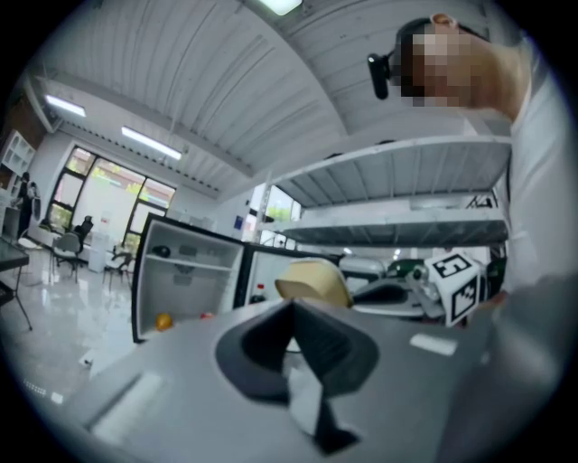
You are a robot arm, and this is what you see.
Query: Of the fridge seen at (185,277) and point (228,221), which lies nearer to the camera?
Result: The fridge seen at (185,277)
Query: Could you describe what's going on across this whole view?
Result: A wide fisheye view shows a bright indoor room with a white ribbed ceiling, shelving and large windows in the background. A small fridge-like cabinet stands open near the middle, and a dark gripper with a pale yellowish object beyond it is in the foreground. A person in a light top, with a pixelated face and something dark strapped to the head, leans in from the right.
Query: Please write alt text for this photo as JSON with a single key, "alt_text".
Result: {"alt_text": "Fisheye view past a dark gripper into a bright room with shelves, an open cabinet and a person with a blurred face on the right"}
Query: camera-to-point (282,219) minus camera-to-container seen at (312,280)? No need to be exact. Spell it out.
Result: Four hundred ninety-eight centimetres
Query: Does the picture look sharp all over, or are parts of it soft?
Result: Parts are soft and blurry.
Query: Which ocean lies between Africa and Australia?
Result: The Indian Ocean lies between Africa and Australia.
